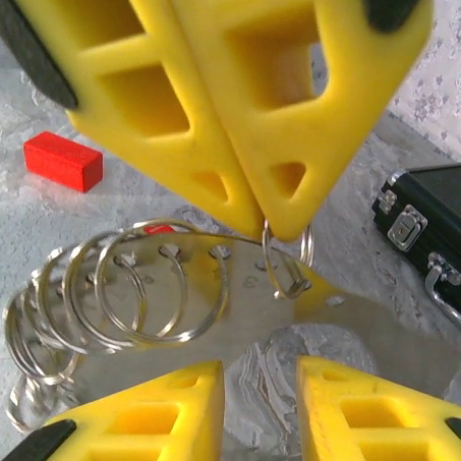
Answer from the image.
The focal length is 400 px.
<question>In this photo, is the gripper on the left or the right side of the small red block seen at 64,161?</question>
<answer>right</answer>
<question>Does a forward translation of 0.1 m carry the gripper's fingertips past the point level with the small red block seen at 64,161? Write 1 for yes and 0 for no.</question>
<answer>0</answer>
